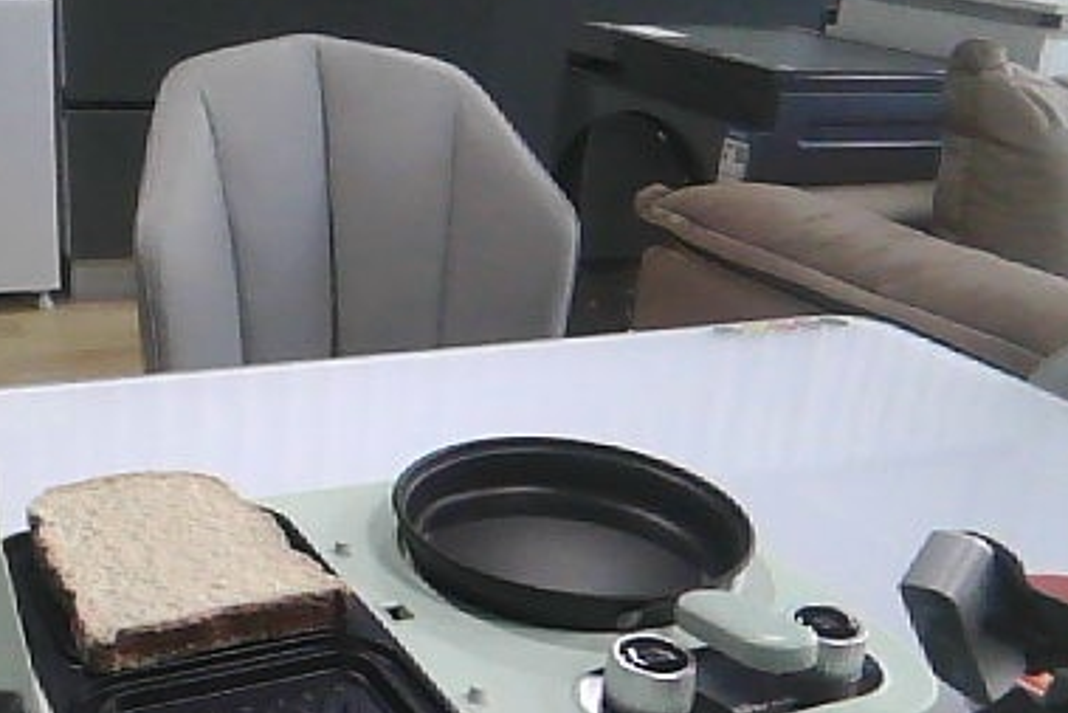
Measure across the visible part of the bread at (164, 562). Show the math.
Real span ≈ 9.9 cm
Endpoints: (57, 585), (286, 537)
Span in pixels = sqrt((286 - 57)^2 + (585 - 537)^2) = 234 px
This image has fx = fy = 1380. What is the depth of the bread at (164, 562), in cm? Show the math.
Depth = focal length * real span / span in pixels = 1380 * 9.9 / 234 = 58.4 cm
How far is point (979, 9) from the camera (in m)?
2.351
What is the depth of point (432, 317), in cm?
152.6
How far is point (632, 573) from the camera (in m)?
0.626
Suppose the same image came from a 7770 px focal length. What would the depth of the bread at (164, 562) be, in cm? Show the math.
Depth = focal length * real span / span in pixels = 7770 * 9.9 / 234 = 328.7 cm
